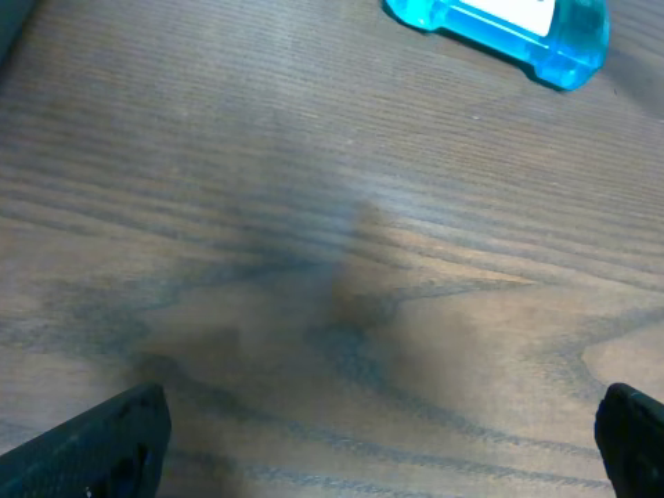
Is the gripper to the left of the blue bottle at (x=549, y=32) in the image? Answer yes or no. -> Yes.
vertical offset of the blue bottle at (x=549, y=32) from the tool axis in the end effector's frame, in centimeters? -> Up by 7.2 cm.
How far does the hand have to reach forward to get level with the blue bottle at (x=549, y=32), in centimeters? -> Around 20.8 cm.
